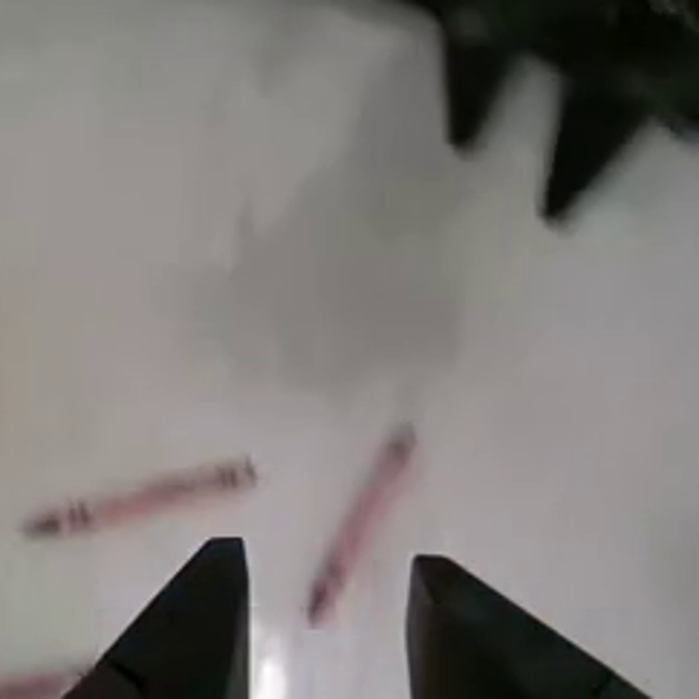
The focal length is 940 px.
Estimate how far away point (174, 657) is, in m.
0.08
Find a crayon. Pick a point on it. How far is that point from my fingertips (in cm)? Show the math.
Where the fingertips would meet: pixel (335, 595), depth ~ 10.9 cm
Crayon: pixel (356, 518), depth ~ 39.6 cm
Ahead = object depth - fingertip depth = 39.6 - 10.9 = 28.7 cm
Right of the fingertips ~ 3.7 cm
Down from the fingertips ~ 1.6 cm
Total distance = sqrt(ahead**2 + right**2 + down**2) = sqrt(28.7**2 + 3.7**2 + 1.6**2) = 29.0 cm
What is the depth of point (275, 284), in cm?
41.7
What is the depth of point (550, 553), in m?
0.42
